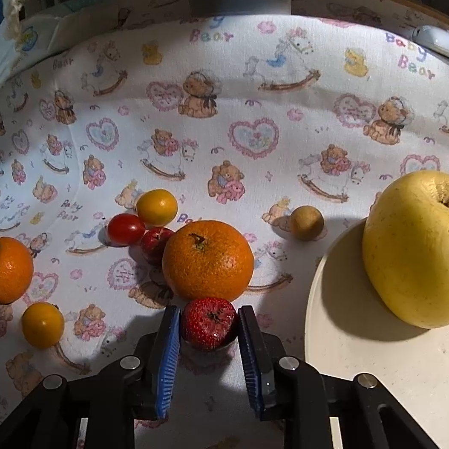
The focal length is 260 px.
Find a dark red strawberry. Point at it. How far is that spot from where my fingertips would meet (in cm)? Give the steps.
Where the fingertips would meet: pixel (211, 317), depth ≈ 12.9 cm
Dark red strawberry: pixel (207, 326), depth ≈ 10.6 cm
Forward = object depth − fingertip depth = 10.6 − 12.9 = -2.3 cm
Right of the fingertips ≈ -0.2 cm
Down from the fingertips ≈ -0.2 cm
Total distance = √(forward² + right² + down²) = √((-2.3)² + (-0.2)² + (-0.2)²) = 2.3 cm
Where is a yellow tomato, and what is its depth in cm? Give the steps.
Pixel: (157, 207)
Edge pixels: (142, 220), (172, 194)
Size in the image = √((172 − 142)² + (220 − 194)²) = 40 px
Physical size ≈ 2.9 cm
Depth = focal length × physical size ÷ size in the image = 260 × 2.9 ÷ 40 = 18.9 cm
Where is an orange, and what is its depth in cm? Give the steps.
Pixel: (207, 259)
Edge pixels: (162, 258), (253, 261)
Size in the image = √((253 − 162)² + (261 − 258)²) = 91 px
Physical size ≈ 4.8 cm
Depth = focal length × physical size ÷ size in the image = 260 × 4.8 ÷ 91 = 13.7 cm
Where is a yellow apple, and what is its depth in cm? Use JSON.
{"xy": [430, 237], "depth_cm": 8.0}
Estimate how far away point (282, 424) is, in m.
0.099
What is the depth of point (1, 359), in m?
0.124
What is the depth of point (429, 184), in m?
0.096
